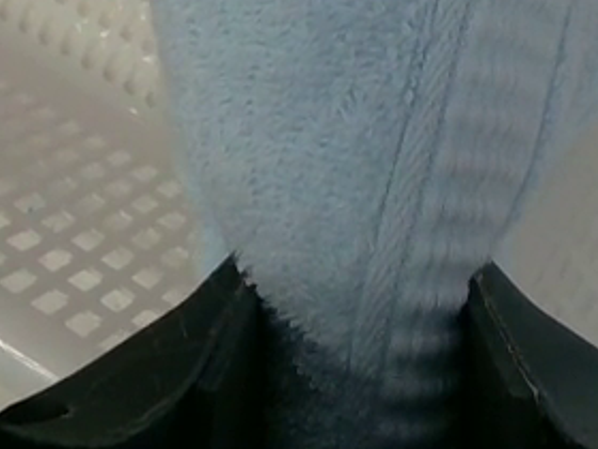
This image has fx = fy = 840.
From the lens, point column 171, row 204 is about 276 mm away.
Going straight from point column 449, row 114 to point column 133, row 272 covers 155 mm.
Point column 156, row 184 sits 283 mm from the camera.
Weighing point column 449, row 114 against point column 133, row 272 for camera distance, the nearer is point column 449, row 114.
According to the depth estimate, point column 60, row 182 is 263 mm from the camera.
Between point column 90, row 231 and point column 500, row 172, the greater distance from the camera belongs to point column 90, row 231.
